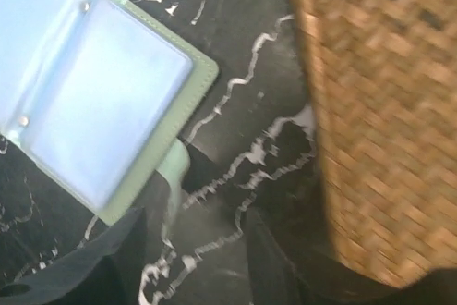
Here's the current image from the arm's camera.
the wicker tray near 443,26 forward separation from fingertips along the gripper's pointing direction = 7.0 centimetres.
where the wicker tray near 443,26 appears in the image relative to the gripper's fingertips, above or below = Above.
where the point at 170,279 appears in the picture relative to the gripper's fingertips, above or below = Below.
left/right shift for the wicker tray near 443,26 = Right 10.6 centimetres.
